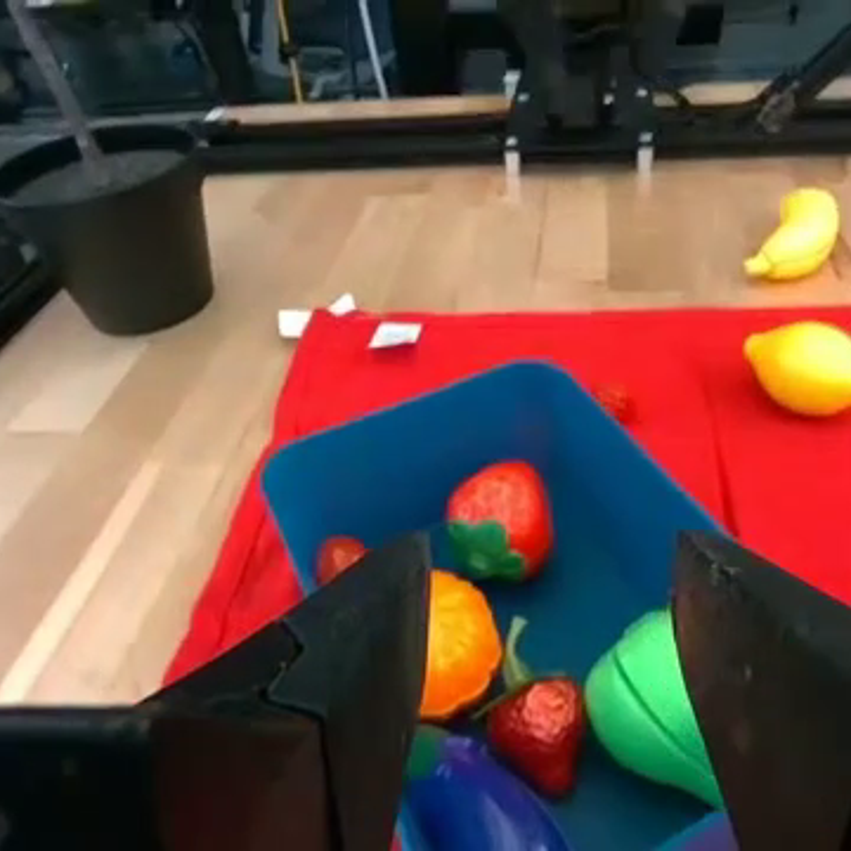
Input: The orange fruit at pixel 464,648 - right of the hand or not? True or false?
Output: False
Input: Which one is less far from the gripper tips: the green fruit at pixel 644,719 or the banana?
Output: Closest is the green fruit.
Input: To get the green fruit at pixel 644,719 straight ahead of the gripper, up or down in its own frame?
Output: Move down.
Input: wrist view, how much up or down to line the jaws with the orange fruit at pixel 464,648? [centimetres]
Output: The orange fruit at pixel 464,648 is 9.9cm down.
